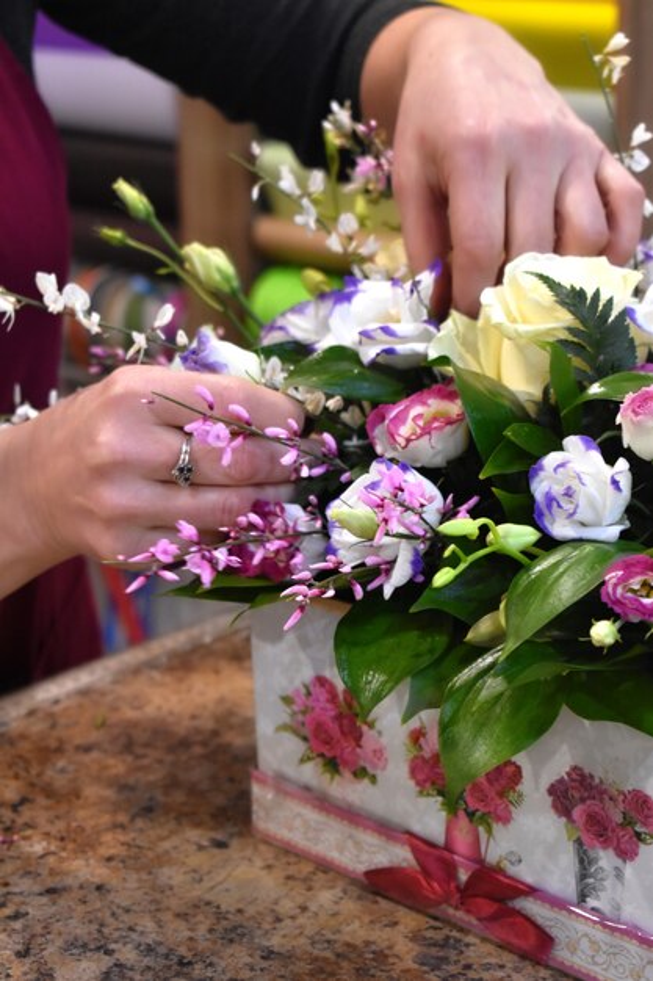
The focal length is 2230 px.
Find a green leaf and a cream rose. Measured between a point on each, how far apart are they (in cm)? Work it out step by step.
Green leaf: at (498, 712), depth: about 89.2 cm
Cream rose: at (539, 303), depth: about 94.1 cm
Difference across the image: about 16.9 cm
Depth difference = 94.1 - 89.2 = 4.9 cm
Straight-line distance = sqrt(difference across the image^2 + depth difference^2) = sqrt(16.9^2 + 4.9^2) = 17.6 cm
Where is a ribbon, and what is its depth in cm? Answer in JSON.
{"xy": [464, 897], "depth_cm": 96.1}
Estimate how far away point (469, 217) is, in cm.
105.1
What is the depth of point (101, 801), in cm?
107.1
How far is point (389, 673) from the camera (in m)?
0.924
